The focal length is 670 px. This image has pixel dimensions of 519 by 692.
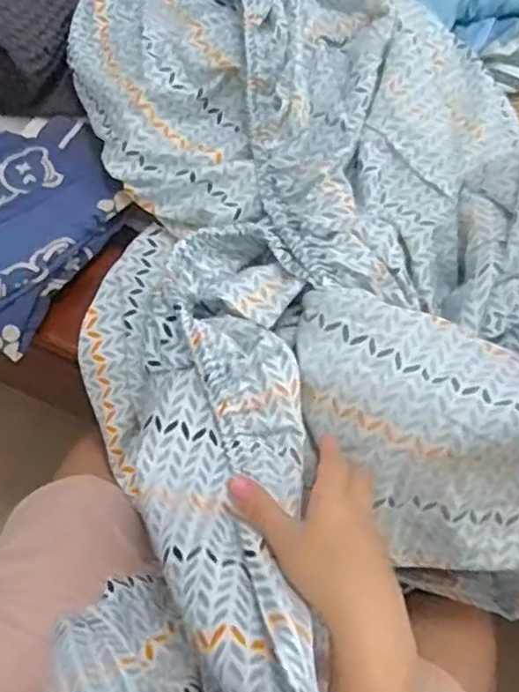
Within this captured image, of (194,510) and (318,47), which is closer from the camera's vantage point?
(194,510)

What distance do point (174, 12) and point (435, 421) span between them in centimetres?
47.9

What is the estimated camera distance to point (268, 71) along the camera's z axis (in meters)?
0.603

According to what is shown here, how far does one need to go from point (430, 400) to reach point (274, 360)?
0.113 metres

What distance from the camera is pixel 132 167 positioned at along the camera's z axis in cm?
60.6

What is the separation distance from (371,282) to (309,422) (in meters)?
0.121

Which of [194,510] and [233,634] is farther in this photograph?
[194,510]

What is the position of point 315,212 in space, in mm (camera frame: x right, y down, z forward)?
(46, -110, 546)

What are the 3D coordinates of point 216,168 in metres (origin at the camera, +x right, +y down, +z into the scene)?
(-0.039, -0.161, 0.596)

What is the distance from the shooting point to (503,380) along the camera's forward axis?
48.4 cm

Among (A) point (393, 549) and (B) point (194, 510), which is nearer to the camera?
(B) point (194, 510)

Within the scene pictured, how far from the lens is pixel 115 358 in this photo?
602 mm

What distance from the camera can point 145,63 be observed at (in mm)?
623

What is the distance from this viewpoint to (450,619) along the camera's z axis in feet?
2.116

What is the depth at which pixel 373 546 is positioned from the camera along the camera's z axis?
0.397 meters

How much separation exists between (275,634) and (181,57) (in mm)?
510

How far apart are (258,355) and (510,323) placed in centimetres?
19.9

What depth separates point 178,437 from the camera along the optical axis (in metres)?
0.497

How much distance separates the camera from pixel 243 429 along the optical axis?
0.496 m

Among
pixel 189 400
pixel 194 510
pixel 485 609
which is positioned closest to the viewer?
pixel 194 510

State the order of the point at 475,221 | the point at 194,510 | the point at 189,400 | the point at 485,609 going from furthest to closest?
the point at 485,609 → the point at 475,221 → the point at 189,400 → the point at 194,510

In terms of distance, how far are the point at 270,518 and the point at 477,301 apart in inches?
9.97

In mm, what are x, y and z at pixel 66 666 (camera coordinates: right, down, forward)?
(-113, 186, 398)
